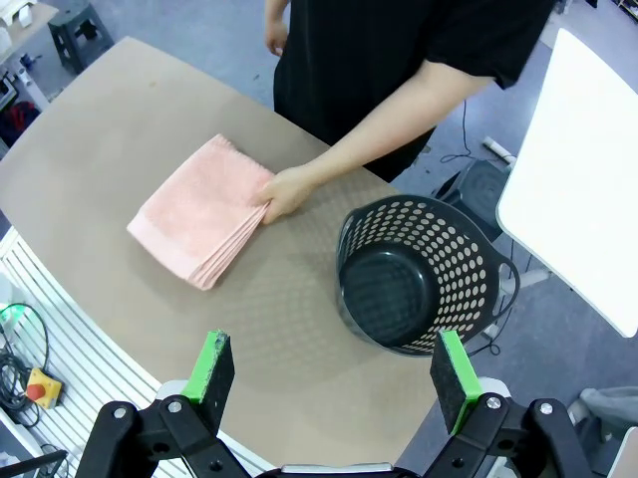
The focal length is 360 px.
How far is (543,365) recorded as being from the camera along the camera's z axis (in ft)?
5.104

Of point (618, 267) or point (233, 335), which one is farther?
point (618, 267)

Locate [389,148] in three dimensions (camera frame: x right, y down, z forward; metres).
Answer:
(0.119, -0.165, 0.598)

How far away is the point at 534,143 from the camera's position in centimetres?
80.8

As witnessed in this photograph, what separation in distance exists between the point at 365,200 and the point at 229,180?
27.9 cm

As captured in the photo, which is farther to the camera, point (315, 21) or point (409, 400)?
point (409, 400)

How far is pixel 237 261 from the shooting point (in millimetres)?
675

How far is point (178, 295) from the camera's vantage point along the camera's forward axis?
643mm

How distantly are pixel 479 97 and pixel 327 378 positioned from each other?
2.203 meters

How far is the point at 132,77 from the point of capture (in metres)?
0.787

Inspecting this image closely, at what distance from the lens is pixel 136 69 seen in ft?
2.609

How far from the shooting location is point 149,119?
2.464ft

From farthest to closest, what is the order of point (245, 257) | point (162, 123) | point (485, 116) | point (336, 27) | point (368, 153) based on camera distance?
point (485, 116), point (162, 123), point (245, 257), point (368, 153), point (336, 27)

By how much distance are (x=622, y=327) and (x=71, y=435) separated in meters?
1.426

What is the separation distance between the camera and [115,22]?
2027 millimetres

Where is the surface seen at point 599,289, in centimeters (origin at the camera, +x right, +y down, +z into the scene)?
(70.5, 11.2, 71.1)

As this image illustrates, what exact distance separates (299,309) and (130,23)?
2604 millimetres

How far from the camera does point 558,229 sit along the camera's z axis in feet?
2.468

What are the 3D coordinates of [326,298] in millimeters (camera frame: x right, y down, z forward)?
(11, 100, 671)

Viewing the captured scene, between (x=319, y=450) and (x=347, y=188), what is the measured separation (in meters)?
0.522

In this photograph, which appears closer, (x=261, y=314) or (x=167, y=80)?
(x=261, y=314)

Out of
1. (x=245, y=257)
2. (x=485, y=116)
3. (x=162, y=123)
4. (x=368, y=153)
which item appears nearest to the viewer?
(x=368, y=153)

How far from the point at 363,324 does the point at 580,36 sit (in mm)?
3794
